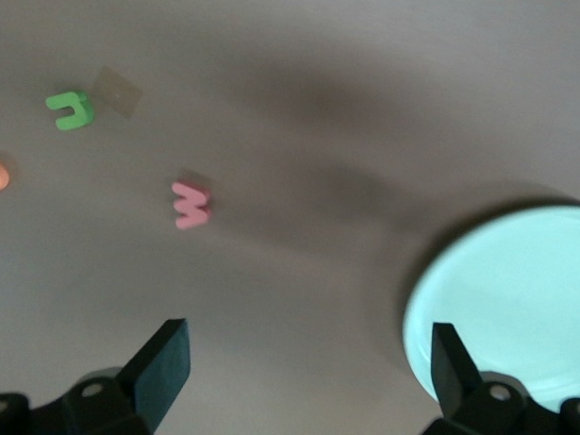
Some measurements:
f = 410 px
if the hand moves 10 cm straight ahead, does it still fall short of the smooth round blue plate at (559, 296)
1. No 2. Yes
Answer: 2
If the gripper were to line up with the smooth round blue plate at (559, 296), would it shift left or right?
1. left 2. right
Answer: 2
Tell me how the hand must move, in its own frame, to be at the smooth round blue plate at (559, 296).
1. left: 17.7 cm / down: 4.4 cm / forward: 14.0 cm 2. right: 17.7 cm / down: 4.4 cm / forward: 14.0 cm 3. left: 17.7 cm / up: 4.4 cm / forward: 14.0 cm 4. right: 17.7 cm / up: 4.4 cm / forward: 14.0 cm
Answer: 2
